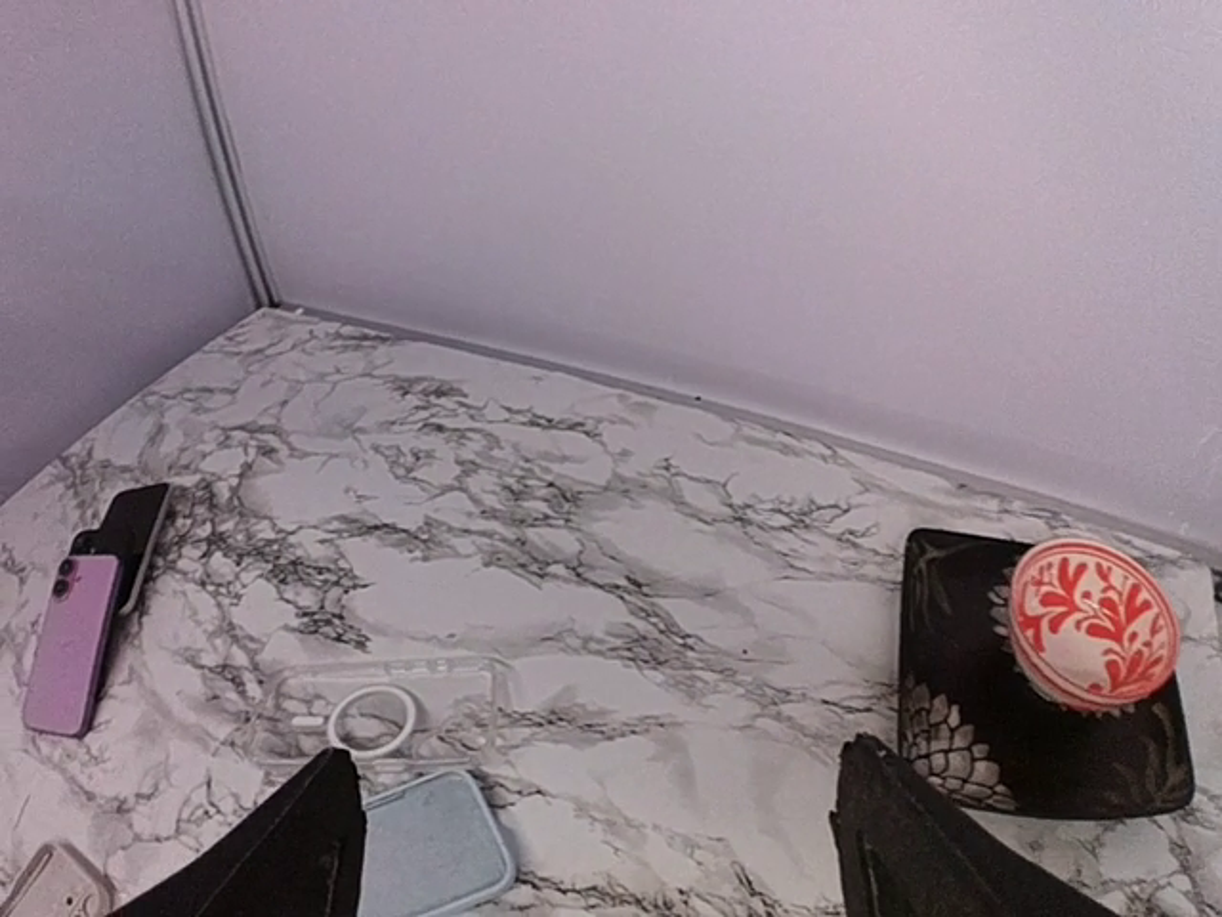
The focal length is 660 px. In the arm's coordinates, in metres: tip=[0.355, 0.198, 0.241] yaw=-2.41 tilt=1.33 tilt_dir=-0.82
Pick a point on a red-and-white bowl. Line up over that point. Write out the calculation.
Red-and-white bowl: pixel (1089, 618)
Spot straight below the gripper: below the picture
Gap right in the picture ≈ 0.292 m
Gap up in the picture ≈ 0.140 m
Picture right, in the arm's axes = (cos(yaw), sin(yaw)) = (cos(-2.41), sin(-2.41)) = (-0.744, -0.668)
Picture up, in the arm's axes = (-sin(yaw), cos(yaw)) = (0.668, -0.744)
Move = gap right × picture right + gap up × picture up = 0.292 × (-0.744, -0.668) + 0.140 × (0.668, -0.744) = (-0.124, -0.299) m
Target = tip + move = (0.355, 0.198) + (-0.124, -0.299) = (0.231, -0.101) m
Length of the move = √((-0.124)² + (-0.299)²) = 0.324 m
Lined up to begin with (within 0.02 m)? 0.324 ≥ 0.02, so no
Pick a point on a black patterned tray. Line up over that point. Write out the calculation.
Black patterned tray: pixel (957, 744)
Spot straight below the gripper: below the picture
Gap right in the picture ≈ 0.180 m
Gap up in the picture ≈ 0.087 m
Picture right, in the arm's axes = (cos(yaw), sin(yaw)) = (cos(-2.41), sin(-2.41)) = (-0.744, -0.668)
Picture up, in the arm's axes = (-sin(yaw), cos(yaw)) = (0.668, -0.744)
Move = gap right × picture right + gap up × picture up = 0.180 × (-0.744, -0.668) + 0.087 × (0.668, -0.744) = (-0.076, -0.185) m
Target = tip + move = (0.355, 0.198) + (-0.076, -0.185) = (0.279, 0.013) m
Length of the move = √((-0.076)² + (-0.185)²) = 0.200 m
Lined up to begin with (within 0.02 m)? 0.200 ≥ 0.02, so no
